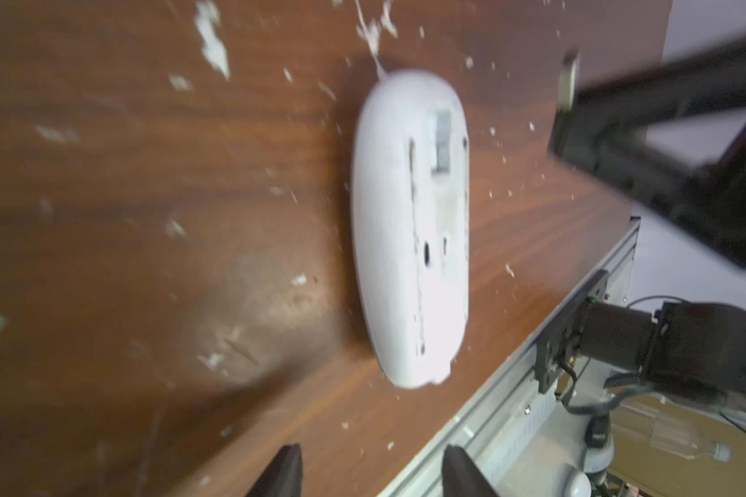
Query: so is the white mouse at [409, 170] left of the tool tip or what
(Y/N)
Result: N
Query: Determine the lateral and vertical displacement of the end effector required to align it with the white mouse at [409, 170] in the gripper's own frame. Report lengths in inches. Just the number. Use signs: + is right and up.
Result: (0.6, 2.7)
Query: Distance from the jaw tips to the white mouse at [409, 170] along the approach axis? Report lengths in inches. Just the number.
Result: 2.0
